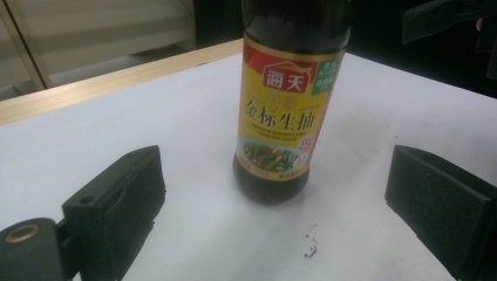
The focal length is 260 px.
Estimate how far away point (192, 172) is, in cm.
23.7
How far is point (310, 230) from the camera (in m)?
0.201
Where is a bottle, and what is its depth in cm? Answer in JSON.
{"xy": [297, 29], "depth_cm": 12.4}
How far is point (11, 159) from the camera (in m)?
0.228
